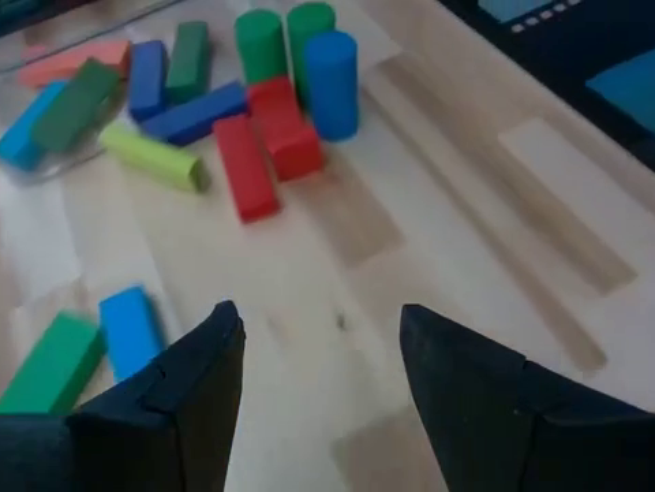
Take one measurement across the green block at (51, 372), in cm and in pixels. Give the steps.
True size ≈ 3.2 cm
Edge pixels: (28, 357), (80, 391)
Size in pixels = √((80 - 28)² + (391 - 357)²) = 62 px
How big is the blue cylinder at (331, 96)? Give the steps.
True size ≈ 6.4 cm
Edge pixels: (330, 32), (333, 140)
Size in pixels = √((333 - 330)² + (140 - 32)²) = 108 px
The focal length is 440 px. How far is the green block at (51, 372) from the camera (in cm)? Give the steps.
Distance from the camera = focal length · true size / size in pixels = 440 · 3.2 / 62 = 22.7 cm
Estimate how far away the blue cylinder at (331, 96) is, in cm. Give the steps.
Distance from the camera = focal length · true size / size in pixels = 440 · 6.4 / 108 = 26.1 cm
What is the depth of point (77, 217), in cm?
28.6
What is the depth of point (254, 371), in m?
0.221
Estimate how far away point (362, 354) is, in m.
0.218
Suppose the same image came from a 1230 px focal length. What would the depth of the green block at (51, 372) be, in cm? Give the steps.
Distance from the camera = focal length · true size / size in pixels = 1230 · 3.2 / 62 = 63.5 cm
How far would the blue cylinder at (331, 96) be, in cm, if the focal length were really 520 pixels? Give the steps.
Distance from the camera = focal length · true size / size in pixels = 520 · 6.4 / 108 = 30.8 cm
